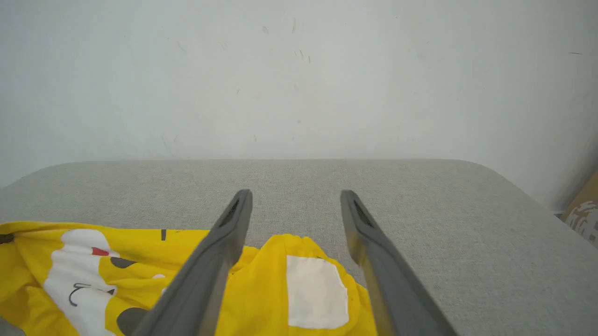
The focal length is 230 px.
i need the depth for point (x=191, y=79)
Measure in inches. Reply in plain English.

22.2 inches.

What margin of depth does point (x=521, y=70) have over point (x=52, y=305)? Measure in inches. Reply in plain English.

12.4 inches.

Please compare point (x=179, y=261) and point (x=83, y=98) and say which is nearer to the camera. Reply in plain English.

Point (x=179, y=261) is the nearer one.

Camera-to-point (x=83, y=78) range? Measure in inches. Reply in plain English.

Close to 22.4 inches.

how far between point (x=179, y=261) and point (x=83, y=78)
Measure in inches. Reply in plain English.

Roughly 24.6 inches in a straight line.

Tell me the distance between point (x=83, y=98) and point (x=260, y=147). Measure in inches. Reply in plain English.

I get 19.3 inches.

